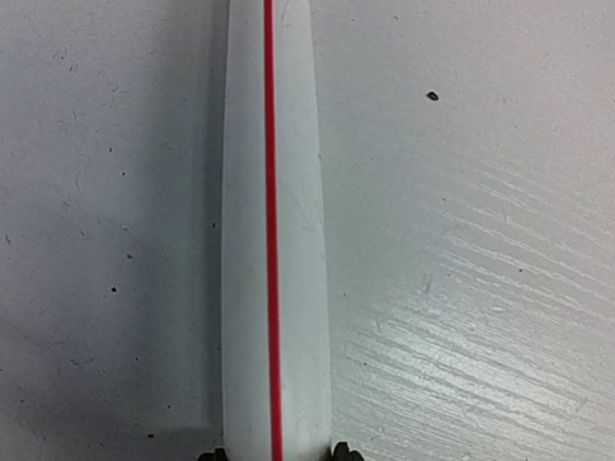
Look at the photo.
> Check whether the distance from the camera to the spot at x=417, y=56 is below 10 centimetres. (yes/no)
no
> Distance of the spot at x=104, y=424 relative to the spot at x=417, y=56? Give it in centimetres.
approximately 15.1 centimetres
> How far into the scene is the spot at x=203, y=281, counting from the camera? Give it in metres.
approximately 0.115 metres
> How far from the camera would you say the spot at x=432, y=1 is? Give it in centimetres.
approximately 14.4 centimetres
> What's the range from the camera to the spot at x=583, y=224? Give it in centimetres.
approximately 12.2 centimetres
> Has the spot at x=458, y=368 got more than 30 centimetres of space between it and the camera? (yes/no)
no
